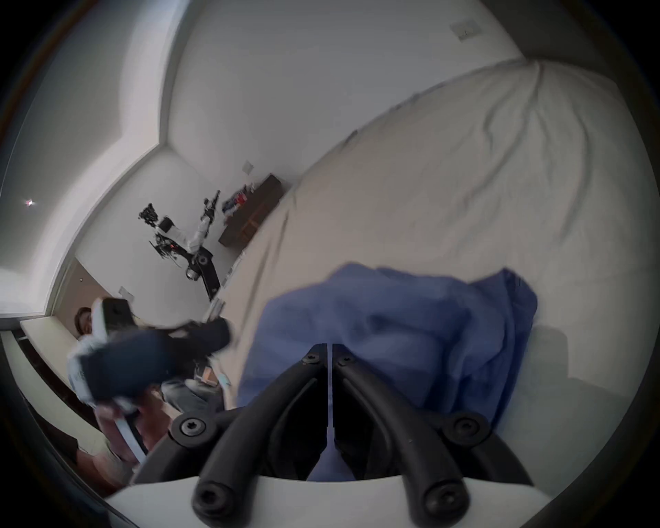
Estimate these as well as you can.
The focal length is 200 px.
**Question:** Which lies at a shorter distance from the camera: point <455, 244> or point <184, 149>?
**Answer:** point <455, 244>

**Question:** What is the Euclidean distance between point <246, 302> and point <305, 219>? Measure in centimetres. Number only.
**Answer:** 28.7

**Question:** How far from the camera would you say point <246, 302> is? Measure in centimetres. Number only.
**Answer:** 49.5

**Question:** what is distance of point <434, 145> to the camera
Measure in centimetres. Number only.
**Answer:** 26.8

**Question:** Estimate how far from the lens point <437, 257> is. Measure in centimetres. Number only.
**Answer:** 15.8

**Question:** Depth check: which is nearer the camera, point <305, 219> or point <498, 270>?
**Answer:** point <498, 270>

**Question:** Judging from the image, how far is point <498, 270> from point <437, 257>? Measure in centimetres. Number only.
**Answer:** 5.8

